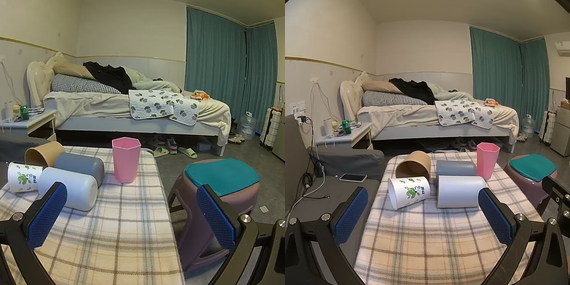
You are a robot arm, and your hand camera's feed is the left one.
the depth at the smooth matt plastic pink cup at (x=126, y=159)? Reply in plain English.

The camera depth at the smooth matt plastic pink cup at (x=126, y=159) is 33.2 cm.

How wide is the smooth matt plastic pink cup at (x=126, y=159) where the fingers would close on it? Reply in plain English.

Side to side, the width of the smooth matt plastic pink cup at (x=126, y=159) is about 5.6 cm.

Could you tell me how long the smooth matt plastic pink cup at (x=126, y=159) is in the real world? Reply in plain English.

Measured end to end, the smooth matt plastic pink cup at (x=126, y=159) is approximately 11.0 cm.

